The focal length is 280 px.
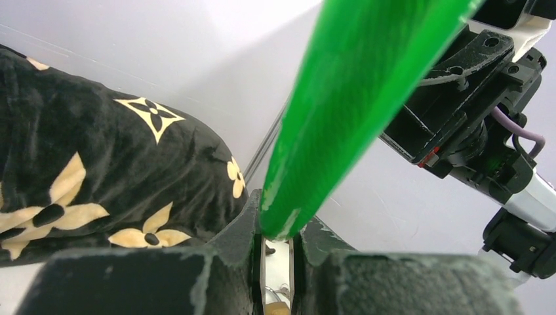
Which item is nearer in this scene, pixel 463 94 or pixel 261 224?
pixel 261 224

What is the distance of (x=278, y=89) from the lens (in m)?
1.036

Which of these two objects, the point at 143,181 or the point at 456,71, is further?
the point at 143,181

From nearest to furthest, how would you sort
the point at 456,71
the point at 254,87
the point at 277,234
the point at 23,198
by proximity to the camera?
the point at 277,234 < the point at 456,71 < the point at 23,198 < the point at 254,87

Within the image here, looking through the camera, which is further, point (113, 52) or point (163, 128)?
point (113, 52)

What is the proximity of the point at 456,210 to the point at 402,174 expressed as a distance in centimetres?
17.3

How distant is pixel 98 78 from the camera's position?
2.023 ft

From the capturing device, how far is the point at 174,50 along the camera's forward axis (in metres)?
0.699

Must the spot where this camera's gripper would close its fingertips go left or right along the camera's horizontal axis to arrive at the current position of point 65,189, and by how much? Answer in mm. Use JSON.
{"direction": "left", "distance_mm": 289}

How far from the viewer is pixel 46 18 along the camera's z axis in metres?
0.507

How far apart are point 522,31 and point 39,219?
1.796 feet

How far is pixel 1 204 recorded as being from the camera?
1.061ft

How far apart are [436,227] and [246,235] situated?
860 millimetres

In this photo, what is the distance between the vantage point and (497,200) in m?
0.312

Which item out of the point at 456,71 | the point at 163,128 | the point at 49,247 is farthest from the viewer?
the point at 163,128

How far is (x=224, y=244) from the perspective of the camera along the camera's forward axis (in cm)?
7.8

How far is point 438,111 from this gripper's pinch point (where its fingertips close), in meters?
0.131

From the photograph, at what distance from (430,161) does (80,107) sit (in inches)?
19.28

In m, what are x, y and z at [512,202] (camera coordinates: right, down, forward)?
(0.308, 0.059, 0.375)

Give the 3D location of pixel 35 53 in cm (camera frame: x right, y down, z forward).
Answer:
(-46.0, -19.5, 52.1)

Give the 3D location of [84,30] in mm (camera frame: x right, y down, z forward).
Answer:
(-392, -253, 553)

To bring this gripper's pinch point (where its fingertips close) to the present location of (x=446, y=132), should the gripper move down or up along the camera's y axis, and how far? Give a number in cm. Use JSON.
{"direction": "up", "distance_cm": 3.6}

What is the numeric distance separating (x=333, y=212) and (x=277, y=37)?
0.600 m

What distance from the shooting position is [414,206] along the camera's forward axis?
2.749ft

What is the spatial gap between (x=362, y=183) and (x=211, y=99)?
547 millimetres

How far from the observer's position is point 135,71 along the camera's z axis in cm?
66.2

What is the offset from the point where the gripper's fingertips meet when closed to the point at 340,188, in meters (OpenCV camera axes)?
(0.199, 0.081, 0.814)
